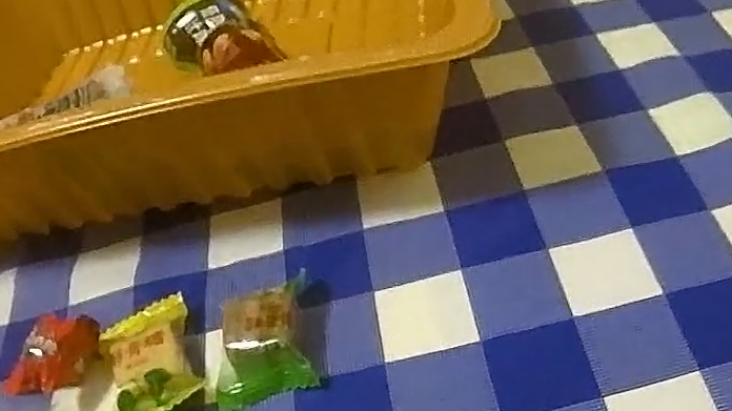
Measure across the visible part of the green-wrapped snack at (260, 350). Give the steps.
True size ≈ 3.1 cm
Edge pixels: (250, 293), (269, 396)
Apparent size = √((269 − 250)² + (396 − 293)²) = 105 px
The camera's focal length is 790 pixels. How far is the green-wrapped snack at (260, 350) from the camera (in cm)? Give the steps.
Distance = focal length × true size ÷ apparent size = 790 × 3.1 ÷ 105 = 23.3 cm
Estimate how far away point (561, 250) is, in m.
0.23
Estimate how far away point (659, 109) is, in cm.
26.6
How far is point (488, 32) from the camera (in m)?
0.21
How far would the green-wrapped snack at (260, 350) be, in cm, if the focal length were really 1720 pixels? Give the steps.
Distance = focal length × true size ÷ apparent size = 1720 × 3.1 ÷ 105 = 50.8 cm
